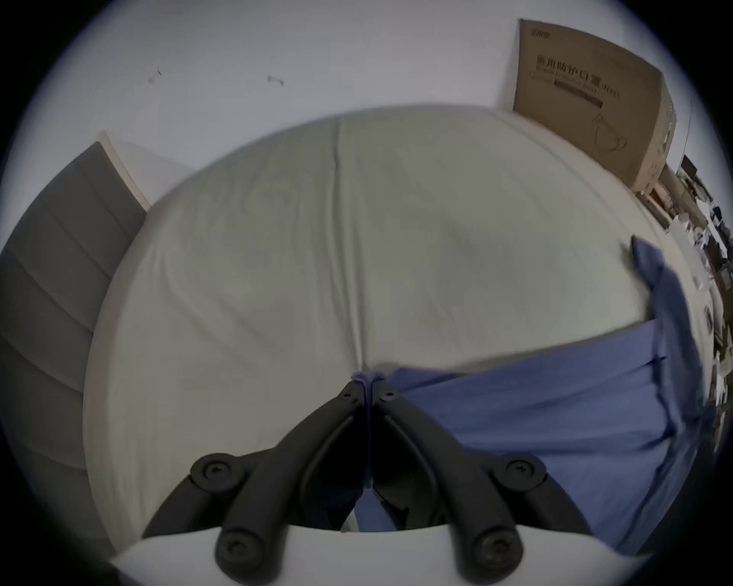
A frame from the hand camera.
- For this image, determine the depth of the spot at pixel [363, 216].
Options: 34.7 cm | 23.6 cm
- 23.6 cm
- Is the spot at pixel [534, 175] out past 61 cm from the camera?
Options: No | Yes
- No
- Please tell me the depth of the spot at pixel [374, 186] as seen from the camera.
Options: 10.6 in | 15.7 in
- 10.6 in
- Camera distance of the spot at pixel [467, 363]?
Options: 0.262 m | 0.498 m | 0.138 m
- 0.138 m
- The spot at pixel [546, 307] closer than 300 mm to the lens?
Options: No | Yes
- Yes
